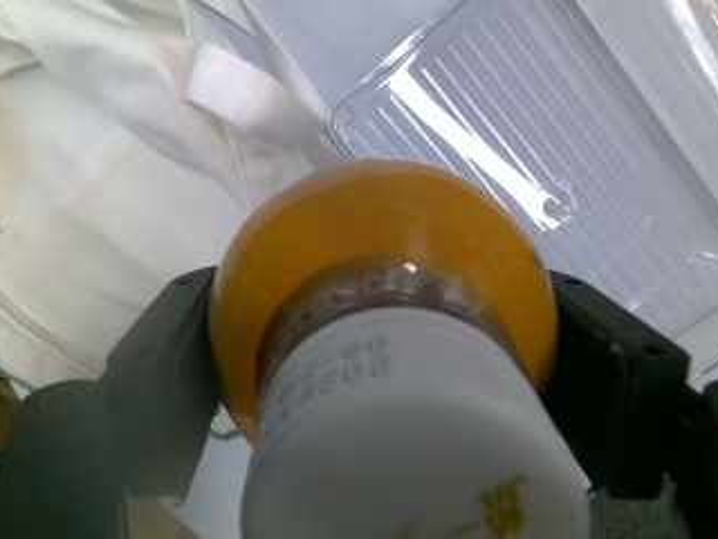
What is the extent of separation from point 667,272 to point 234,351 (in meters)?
0.330

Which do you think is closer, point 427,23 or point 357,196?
point 357,196

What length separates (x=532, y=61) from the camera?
29.3 centimetres

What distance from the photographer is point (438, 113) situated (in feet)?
0.975

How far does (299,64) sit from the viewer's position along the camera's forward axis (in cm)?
28.9

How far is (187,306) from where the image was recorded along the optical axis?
8.6 cm

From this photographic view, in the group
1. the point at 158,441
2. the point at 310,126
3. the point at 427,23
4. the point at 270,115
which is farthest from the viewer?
the point at 427,23

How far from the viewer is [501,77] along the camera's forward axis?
0.966ft

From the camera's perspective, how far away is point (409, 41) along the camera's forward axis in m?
0.289

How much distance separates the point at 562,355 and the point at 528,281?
0.018 m

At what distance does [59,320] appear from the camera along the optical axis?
0.904ft

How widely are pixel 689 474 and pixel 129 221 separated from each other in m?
0.310

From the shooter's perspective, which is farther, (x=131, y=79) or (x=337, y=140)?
(x=337, y=140)

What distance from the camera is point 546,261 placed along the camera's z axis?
32.3 centimetres

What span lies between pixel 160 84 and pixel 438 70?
0.159 m

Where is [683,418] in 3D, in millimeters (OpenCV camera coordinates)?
(47, 22, 74)

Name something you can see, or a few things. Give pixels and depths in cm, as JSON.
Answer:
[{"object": "bag", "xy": [21, 169], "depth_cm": 29.6}, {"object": "ribbed tray", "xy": [568, 144], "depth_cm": 30.5}, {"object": "bottle", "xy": [380, 241], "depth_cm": 7.5}]

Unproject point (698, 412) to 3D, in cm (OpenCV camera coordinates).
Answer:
(4.7, 2.0, 7.1)
